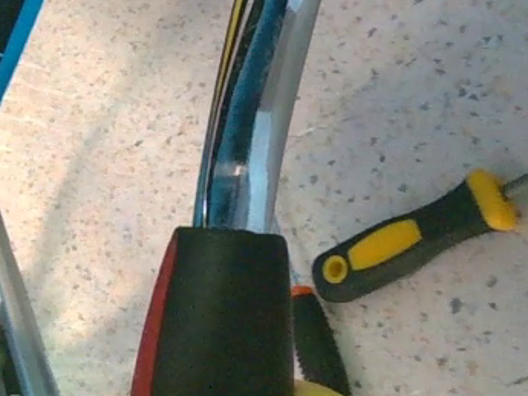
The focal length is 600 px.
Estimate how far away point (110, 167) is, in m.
0.32
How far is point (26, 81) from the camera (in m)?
0.45
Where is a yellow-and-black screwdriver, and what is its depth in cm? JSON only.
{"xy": [384, 253], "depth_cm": 16.8}
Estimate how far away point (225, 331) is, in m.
0.08
